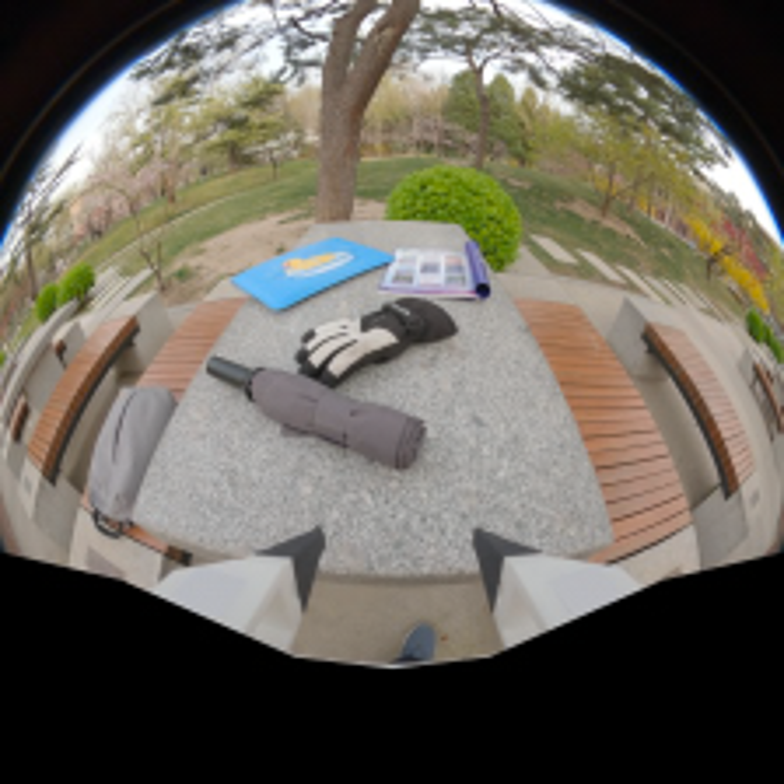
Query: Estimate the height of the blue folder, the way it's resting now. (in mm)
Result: 32 millimetres
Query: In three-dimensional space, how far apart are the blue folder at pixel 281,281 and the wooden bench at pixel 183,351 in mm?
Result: 728 millimetres
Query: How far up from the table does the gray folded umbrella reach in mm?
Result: 57 millimetres
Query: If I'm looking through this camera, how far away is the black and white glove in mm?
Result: 394 millimetres
